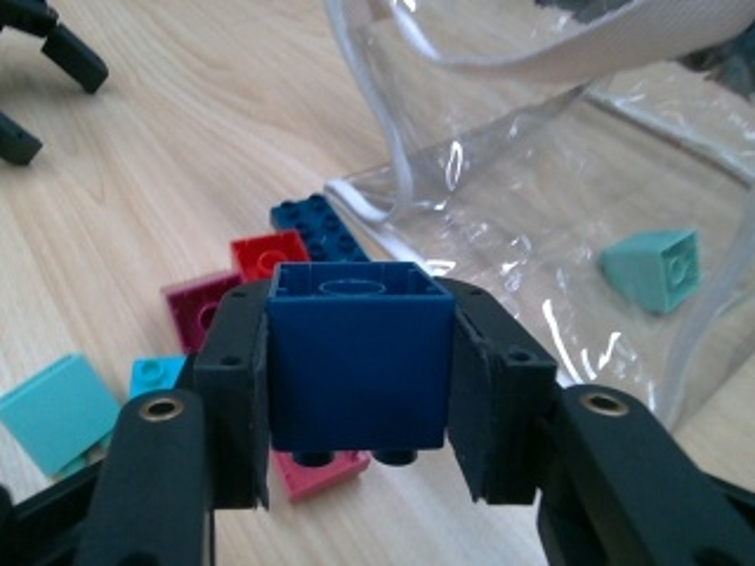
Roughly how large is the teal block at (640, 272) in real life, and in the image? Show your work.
Actual span ≈ 4.7 cm
Opposite edges: (602, 272), (699, 272)
Span in the image = 699 − 602 = 97 px
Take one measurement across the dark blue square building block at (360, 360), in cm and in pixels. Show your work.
Actual span ≈ 3.8 cm
Opposite edges: (360, 262), (360, 449)
Span in the image = 449 − 262 = 187 px
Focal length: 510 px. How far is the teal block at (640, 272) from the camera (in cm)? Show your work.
Distance = focal length × actual span / span in the image = 510 × 4.7 / 97 = 24.7 cm
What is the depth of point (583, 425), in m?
0.063
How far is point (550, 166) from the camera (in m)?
0.325
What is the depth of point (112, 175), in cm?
29.3
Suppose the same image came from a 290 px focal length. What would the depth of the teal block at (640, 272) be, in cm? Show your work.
Distance = focal length × actual span / span in the image = 290 × 4.7 / 97 = 14.1 cm
